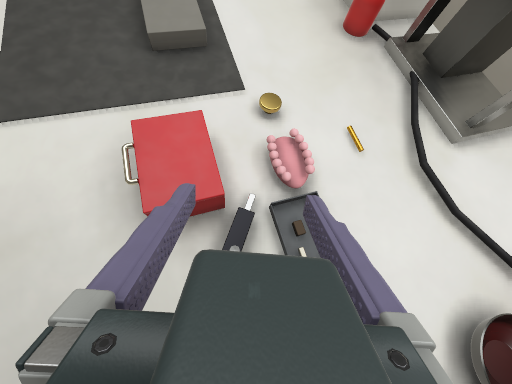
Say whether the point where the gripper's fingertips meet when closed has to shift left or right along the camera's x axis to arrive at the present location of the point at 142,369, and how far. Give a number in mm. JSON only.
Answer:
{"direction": "left", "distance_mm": 19}

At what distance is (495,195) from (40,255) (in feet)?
3.132

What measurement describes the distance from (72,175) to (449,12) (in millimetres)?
1942

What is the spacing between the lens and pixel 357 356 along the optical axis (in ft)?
0.103

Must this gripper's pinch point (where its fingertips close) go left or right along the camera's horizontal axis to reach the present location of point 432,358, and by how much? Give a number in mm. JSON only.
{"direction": "right", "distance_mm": 55}

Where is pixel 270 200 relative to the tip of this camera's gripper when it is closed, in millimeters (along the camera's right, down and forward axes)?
(34, 12, 299)

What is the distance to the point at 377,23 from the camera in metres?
0.754

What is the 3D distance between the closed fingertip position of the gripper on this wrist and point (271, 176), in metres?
0.325

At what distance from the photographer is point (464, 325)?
0.420 metres

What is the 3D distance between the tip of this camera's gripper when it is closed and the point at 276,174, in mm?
322

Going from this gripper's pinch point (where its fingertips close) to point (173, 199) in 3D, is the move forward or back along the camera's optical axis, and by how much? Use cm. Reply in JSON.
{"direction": "back", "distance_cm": 3.2}

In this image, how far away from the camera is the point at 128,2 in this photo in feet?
2.090

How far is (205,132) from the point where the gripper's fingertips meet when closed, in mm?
290

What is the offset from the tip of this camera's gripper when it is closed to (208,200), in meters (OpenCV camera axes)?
(-0.077, 0.009, 0.216)

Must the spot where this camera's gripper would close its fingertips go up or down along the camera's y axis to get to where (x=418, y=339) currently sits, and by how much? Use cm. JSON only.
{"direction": "down", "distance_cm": 3.9}

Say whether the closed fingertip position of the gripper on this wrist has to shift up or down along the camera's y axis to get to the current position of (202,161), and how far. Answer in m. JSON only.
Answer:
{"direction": "up", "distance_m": 0.059}

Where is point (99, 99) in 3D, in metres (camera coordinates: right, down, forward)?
(-0.349, -0.206, 0.504)

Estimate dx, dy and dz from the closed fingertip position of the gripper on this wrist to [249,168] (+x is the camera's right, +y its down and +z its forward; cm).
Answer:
(-1.0, -5.7, 32.1)

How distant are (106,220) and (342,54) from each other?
2.455 ft

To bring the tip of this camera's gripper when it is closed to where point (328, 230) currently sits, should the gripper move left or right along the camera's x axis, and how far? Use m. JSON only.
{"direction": "right", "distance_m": 0.044}
